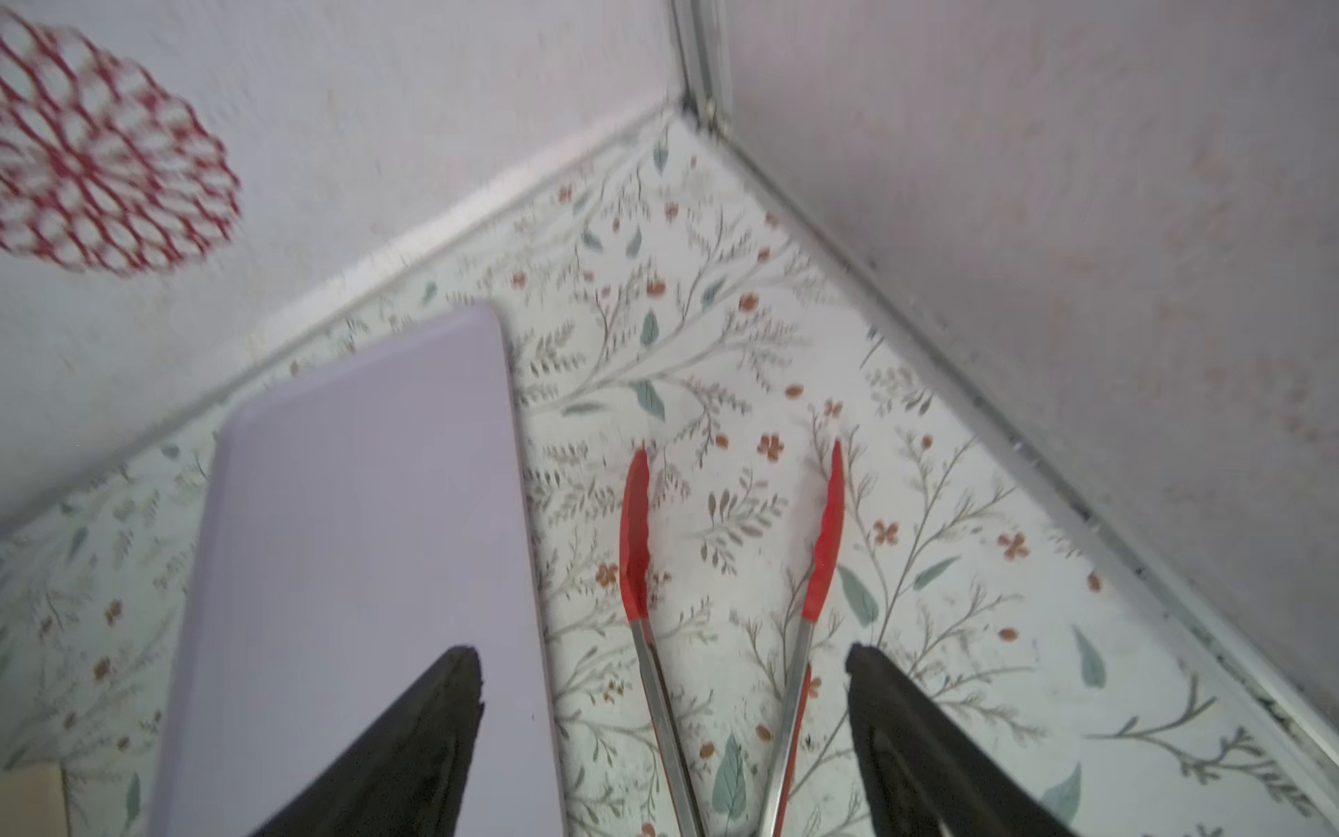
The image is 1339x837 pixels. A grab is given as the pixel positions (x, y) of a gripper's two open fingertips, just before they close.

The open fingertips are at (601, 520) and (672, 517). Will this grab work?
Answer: Yes

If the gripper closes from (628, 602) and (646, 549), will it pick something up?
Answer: No

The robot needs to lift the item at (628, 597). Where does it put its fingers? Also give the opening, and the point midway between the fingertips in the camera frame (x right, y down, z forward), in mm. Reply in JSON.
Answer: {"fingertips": [[613, 578], [662, 571]], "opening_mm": 30, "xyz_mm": [-17, 94, 280]}

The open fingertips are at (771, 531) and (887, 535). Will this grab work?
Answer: Yes

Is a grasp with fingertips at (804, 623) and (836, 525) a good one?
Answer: No

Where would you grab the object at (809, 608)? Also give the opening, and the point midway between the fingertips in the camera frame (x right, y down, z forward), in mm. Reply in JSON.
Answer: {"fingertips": [[794, 545], [856, 564]], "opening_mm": 33, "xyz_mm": [89, 77, 261]}

